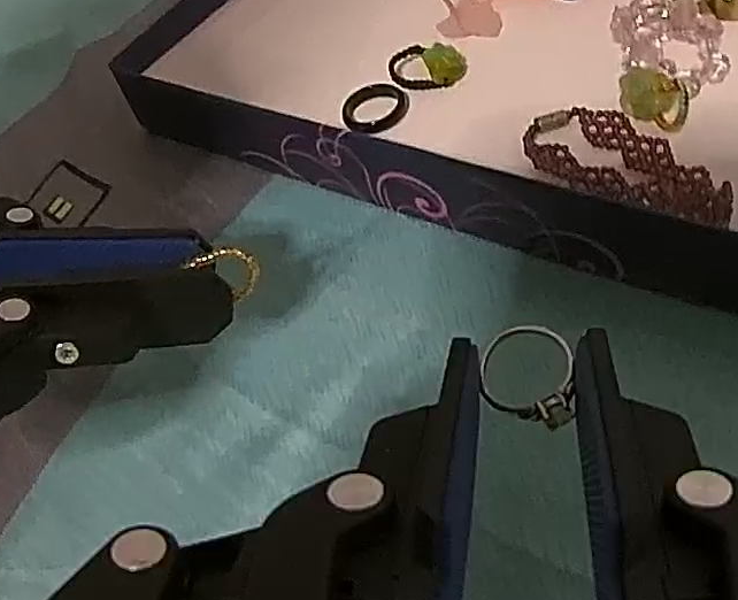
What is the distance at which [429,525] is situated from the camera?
0.083 m

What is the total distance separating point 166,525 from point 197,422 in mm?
30

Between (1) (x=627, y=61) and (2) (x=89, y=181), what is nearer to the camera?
(1) (x=627, y=61)

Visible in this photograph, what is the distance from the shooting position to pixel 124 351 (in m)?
0.142

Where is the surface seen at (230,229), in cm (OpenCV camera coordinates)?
(-4.5, -2.2, 22.4)

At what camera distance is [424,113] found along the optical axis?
8.97 inches

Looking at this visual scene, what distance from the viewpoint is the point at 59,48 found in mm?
346

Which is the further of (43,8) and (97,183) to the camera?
(43,8)

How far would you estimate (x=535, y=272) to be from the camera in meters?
0.181

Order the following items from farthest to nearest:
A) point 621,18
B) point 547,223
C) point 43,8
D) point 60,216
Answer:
1. point 43,8
2. point 60,216
3. point 621,18
4. point 547,223

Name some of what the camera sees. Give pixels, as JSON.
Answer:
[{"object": "silver ring", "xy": [527, 381]}]

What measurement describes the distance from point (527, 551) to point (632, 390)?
4.5 cm

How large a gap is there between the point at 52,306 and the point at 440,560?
9.7cm

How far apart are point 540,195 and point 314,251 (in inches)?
2.96

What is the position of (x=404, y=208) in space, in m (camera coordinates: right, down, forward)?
(0.010, -0.026, 0.201)

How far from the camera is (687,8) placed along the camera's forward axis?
20.5 centimetres

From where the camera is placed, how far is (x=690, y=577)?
2.74 inches

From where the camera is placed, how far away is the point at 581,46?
0.226 metres
